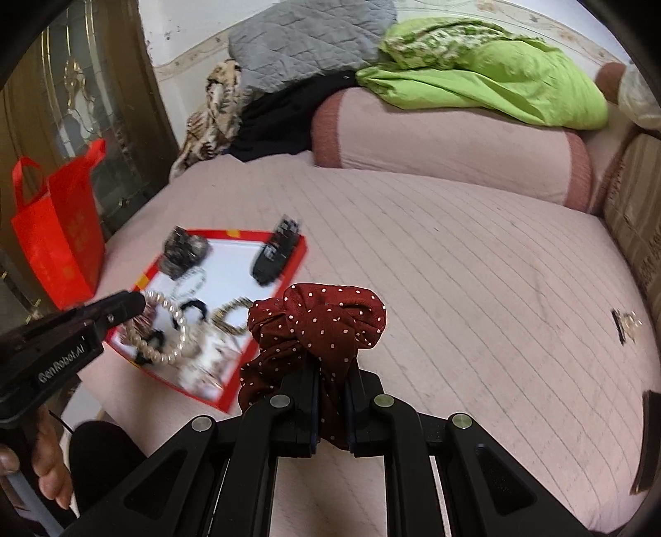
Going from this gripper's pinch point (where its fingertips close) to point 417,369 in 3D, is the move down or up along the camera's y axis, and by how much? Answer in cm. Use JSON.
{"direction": "down", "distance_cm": 4.9}

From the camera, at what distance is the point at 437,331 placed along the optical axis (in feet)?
0.870

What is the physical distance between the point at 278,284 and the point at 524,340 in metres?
0.324

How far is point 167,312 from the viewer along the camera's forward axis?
319 mm

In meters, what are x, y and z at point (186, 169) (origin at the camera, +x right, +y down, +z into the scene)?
(-0.562, -0.466, 0.835)

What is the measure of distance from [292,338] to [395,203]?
40.0 centimetres

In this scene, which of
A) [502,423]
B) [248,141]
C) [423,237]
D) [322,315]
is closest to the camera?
[322,315]

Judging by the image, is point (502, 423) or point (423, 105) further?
point (423, 105)

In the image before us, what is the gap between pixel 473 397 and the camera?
0.204 metres

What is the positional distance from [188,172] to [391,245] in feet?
2.583

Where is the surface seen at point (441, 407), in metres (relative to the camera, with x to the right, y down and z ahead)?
(0.110, 0.117, 0.206)

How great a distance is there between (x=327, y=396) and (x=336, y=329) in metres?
0.027

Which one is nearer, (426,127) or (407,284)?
(407,284)

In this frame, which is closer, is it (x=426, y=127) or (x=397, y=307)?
(x=397, y=307)

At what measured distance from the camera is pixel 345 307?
0.114 metres

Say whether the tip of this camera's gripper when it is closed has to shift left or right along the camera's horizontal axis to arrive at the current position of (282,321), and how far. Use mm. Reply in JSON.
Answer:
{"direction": "left", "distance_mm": 22}

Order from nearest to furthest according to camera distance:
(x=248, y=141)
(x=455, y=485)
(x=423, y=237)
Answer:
(x=455, y=485), (x=423, y=237), (x=248, y=141)

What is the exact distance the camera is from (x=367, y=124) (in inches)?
20.69

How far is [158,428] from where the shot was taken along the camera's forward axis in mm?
213

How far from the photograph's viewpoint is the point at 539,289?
269 millimetres

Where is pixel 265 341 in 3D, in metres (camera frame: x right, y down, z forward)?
(-0.030, 0.027, 0.119)

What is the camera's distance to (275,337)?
0.116 meters

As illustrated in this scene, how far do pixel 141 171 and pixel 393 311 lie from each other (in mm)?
1269

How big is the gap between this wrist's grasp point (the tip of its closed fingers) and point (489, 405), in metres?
0.193

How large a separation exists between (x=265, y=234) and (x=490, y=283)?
1.112 feet

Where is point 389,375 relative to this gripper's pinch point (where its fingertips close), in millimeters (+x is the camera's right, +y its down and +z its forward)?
(62, 54, 109)

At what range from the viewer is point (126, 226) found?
600 millimetres
